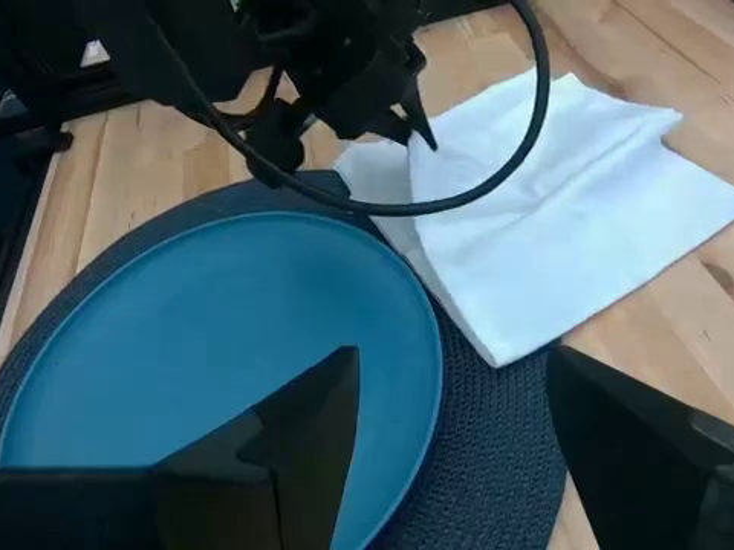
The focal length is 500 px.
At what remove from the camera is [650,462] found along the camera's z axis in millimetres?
66

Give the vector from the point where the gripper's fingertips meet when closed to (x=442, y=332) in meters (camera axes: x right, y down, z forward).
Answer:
(0.030, 0.017, 0.206)

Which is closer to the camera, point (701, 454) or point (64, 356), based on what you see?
point (701, 454)

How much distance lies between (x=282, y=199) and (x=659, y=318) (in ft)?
0.97

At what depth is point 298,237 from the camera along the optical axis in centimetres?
37.4

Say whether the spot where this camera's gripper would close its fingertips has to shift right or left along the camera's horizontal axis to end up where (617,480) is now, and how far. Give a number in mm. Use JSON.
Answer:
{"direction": "right", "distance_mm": 20}

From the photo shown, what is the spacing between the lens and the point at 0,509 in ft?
0.12

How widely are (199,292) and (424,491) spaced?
0.21 metres

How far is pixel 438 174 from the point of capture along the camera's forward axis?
401 millimetres

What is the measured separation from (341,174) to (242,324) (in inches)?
5.86

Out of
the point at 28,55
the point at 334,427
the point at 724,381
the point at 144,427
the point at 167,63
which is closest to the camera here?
the point at 334,427

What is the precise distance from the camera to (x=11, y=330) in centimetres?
39.4

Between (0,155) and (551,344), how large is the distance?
2.004 ft

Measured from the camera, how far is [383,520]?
239 mm

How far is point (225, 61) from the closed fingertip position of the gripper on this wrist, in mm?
181

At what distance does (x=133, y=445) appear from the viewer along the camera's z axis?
1.003 feet

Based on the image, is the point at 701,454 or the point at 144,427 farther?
the point at 144,427

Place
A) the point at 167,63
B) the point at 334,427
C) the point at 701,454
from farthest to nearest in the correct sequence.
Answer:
the point at 167,63
the point at 334,427
the point at 701,454

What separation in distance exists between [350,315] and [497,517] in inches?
5.90

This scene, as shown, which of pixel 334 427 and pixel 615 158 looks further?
pixel 615 158

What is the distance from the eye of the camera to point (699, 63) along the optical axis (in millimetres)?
438

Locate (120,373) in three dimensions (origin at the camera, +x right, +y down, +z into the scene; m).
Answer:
(-0.163, 0.065, 0.340)

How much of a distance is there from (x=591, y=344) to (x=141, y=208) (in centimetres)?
38.5

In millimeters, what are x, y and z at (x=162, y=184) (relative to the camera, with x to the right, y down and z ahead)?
(-186, -83, 468)

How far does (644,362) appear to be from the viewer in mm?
278

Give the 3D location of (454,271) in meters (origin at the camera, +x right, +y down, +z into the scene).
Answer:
(0.061, -0.003, 0.337)

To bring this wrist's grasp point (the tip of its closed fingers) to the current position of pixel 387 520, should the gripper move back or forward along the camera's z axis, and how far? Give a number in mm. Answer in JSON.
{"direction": "forward", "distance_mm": 131}
